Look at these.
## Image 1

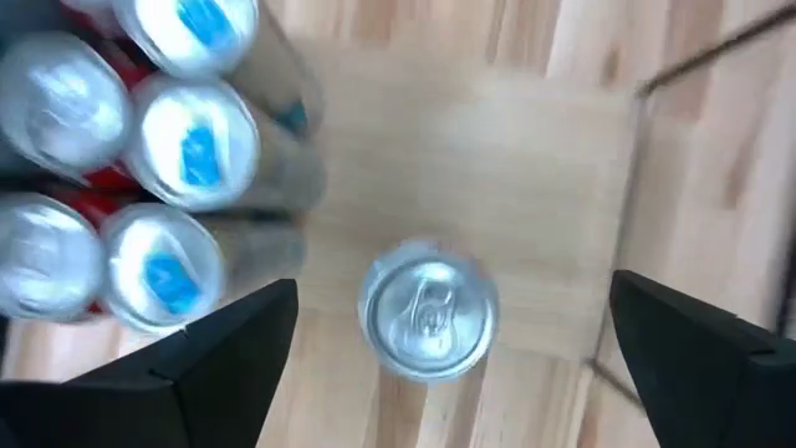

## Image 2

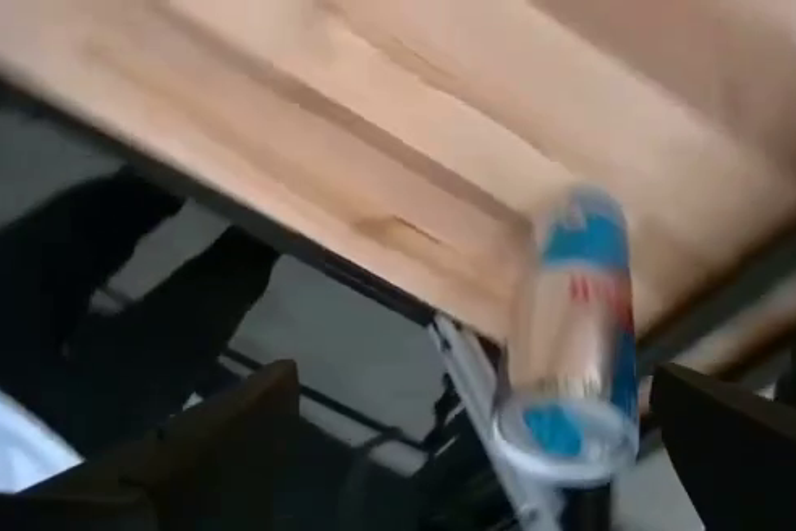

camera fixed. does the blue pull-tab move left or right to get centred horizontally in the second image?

left

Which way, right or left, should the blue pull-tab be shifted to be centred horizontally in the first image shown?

right

